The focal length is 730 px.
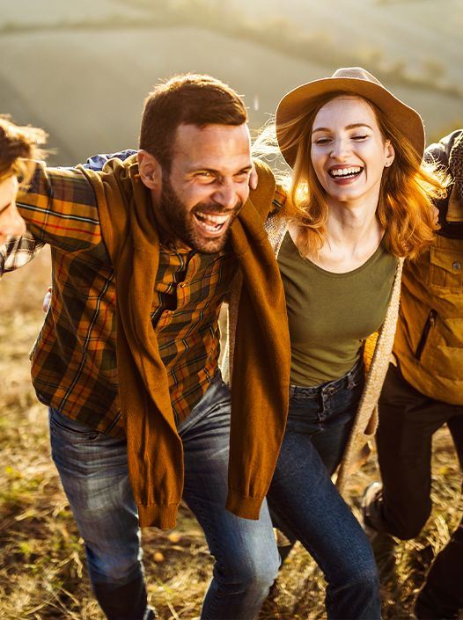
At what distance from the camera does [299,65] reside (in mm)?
12117

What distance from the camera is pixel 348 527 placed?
8.24ft

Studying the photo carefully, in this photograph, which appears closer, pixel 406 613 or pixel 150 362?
pixel 150 362

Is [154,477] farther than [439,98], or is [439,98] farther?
[439,98]

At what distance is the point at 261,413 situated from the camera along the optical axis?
98.0 inches

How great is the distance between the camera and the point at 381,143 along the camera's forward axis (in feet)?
9.00

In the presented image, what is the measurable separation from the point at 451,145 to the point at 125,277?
1467 mm

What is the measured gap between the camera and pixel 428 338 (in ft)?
9.60

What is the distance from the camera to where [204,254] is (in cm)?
234

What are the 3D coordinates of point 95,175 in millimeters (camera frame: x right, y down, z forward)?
(-404, -400, 2182)

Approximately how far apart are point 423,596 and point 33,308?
4.30m

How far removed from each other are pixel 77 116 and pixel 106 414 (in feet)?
34.9

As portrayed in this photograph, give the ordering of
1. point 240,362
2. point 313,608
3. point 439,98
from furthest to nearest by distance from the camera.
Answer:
point 439,98 > point 313,608 > point 240,362

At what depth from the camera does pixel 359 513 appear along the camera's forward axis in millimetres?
3818

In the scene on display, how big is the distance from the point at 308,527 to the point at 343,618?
12.6 inches

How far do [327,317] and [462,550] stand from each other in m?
1.18

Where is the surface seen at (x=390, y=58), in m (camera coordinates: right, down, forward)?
(2.61, -4.13, 12.06)

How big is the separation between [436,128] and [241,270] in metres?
8.99

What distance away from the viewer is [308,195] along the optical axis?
9.03 feet

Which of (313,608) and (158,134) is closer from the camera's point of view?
(158,134)

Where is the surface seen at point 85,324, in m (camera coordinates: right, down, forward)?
(-0.48, 0.05, 2.40)

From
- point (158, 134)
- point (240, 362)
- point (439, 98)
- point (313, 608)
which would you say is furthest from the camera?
point (439, 98)

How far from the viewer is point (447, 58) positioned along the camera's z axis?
12.4 m
